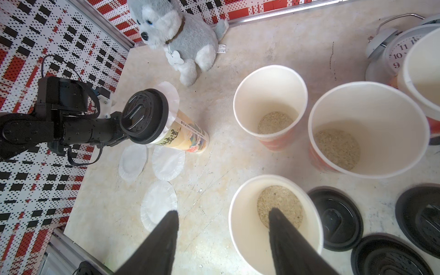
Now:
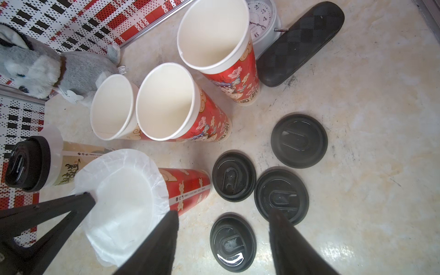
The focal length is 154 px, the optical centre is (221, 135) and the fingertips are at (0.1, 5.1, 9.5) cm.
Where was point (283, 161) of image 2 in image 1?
[411, 236]
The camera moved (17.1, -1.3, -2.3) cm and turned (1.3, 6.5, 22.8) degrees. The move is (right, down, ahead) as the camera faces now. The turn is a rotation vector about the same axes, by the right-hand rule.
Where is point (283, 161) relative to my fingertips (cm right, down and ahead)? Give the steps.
Same point in image 1: (411, 236)
Lens distortion: small
Without the rotation = (411, 236) rotated by (-1.3, -6.5, -22.8) degrees = (394, 159)
Shift in x = 394 - 283 = 111 px
Pixels from centre = 394 - 221 = 173 px
Depth = (focal length * move right - pixels from centre * move ahead) / shift = (154 * 17.1 - 173 * (-2.3)) / 111 = (2633.4 - (-397.9)) / 111 = 3031.3 / 111 = 27.3 cm
Right of the camera ≈ 11.0 cm
Down from the camera ≈ 4.4 cm
Offset = (right, down, depth) - fingertips = (11.0, 4.4, 27.3) - (0.1, 5.1, 9.5) = (10.9, -0.7, 17.8) cm
Would the fingertips close on that exact spot? no
